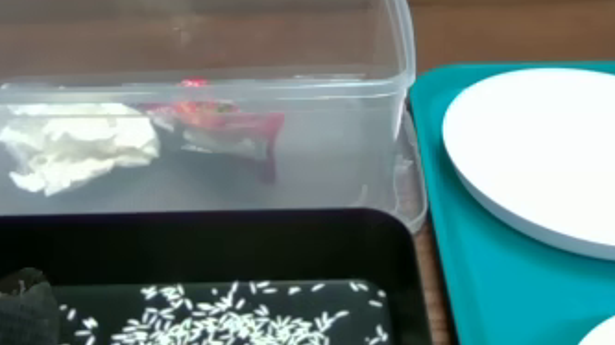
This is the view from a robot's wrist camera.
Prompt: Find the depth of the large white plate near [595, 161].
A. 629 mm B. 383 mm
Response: B

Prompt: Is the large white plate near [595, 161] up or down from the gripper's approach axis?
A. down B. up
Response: A

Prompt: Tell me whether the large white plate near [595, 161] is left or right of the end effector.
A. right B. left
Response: A

